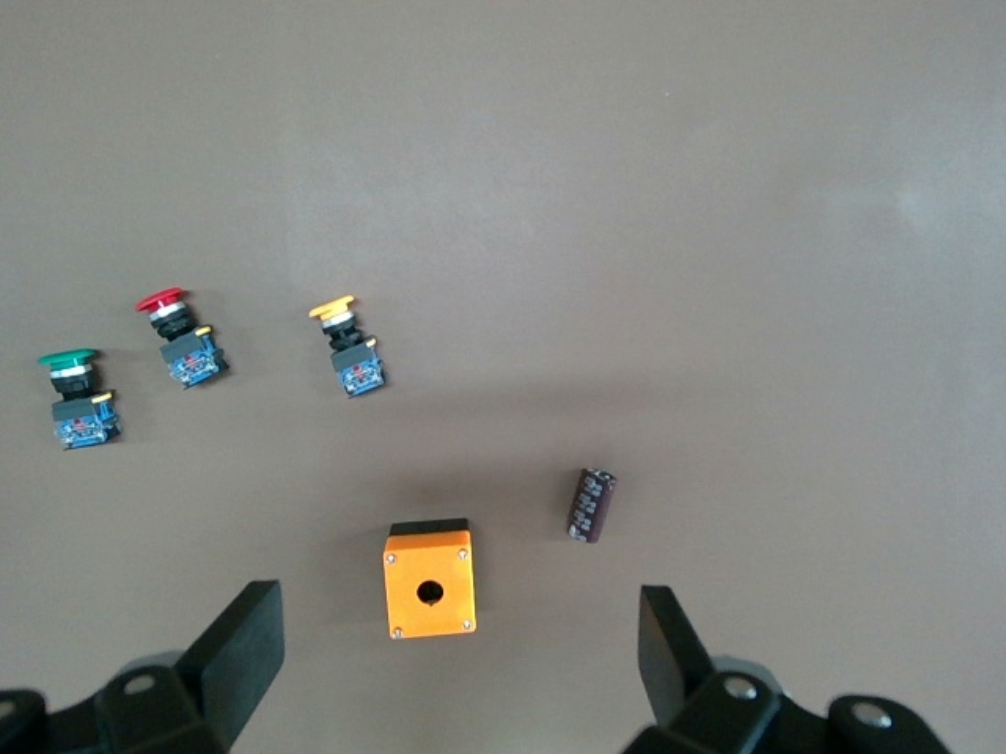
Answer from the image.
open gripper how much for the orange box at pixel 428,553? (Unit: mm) approx. 71 mm
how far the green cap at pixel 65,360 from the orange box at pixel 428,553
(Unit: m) approx. 0.330 m
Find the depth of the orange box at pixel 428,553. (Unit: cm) approx. 49.8 cm
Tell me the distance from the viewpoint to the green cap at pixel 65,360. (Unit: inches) approx. 19.0 in
